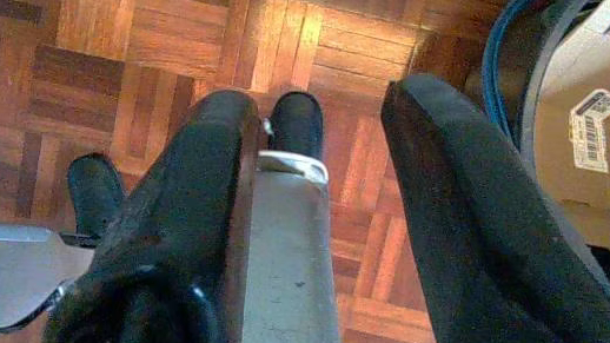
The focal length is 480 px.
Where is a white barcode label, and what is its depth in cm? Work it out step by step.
Pixel: (587, 117)
Opposite edges: (582, 167), (603, 90)
Size in pixels = √((603 − 582)² + (167 − 90)²) = 80 px
Actual size ≈ 8.5 cm
Depth = focal length × actual size / size in pixels = 480 × 8.5 / 80 = 51.0 cm
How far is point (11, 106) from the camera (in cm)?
66.7
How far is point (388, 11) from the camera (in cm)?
63.1
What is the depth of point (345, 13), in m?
0.634
